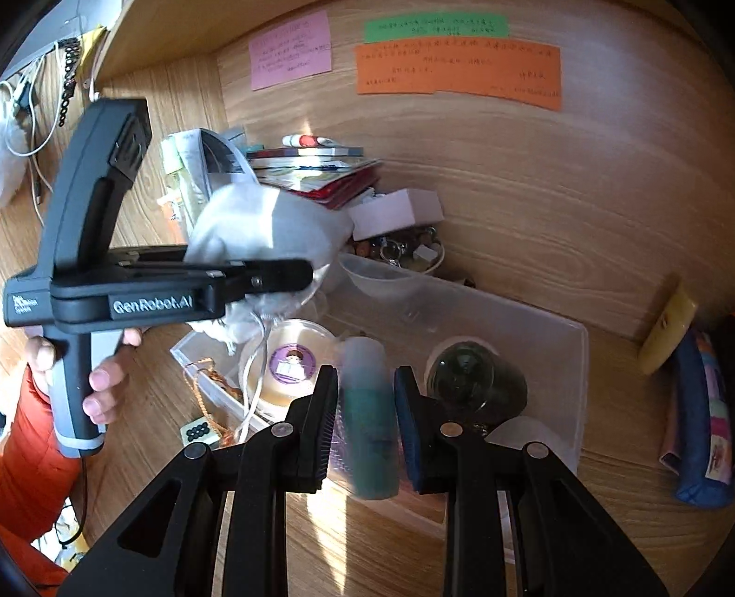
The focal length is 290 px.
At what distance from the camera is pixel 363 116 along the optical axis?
27.4 centimetres

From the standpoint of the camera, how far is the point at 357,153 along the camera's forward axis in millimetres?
296

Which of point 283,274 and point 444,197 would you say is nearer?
point 283,274

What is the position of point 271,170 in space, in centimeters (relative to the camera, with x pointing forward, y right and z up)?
(27.0, -10.0, 13.6)

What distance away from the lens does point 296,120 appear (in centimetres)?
31.6

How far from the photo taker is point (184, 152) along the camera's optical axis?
0.745 ft

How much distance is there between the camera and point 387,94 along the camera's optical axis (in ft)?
0.799

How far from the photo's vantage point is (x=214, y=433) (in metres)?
0.183

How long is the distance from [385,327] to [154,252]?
0.694 feet

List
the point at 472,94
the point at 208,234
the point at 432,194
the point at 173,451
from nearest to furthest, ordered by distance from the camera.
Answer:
the point at 208,234 < the point at 173,451 < the point at 472,94 < the point at 432,194

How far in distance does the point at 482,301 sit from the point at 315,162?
20.3 centimetres

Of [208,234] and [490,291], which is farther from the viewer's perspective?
[490,291]

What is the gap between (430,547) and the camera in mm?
127

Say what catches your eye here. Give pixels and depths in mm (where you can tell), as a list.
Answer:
- dark glass bottle (479,382)
- white cord (256,368)
- wooden worktop (646,483)
- teal tube (370,414): 101 mm
- cloth (270,224): 152 mm
- mahjong tile (196,432): 182 mm

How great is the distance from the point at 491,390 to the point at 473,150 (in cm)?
22.3

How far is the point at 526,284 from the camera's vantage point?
28.3 cm

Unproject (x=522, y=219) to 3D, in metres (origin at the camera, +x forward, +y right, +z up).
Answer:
(0.249, 0.154, 0.079)

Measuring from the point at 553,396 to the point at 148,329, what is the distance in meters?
0.455
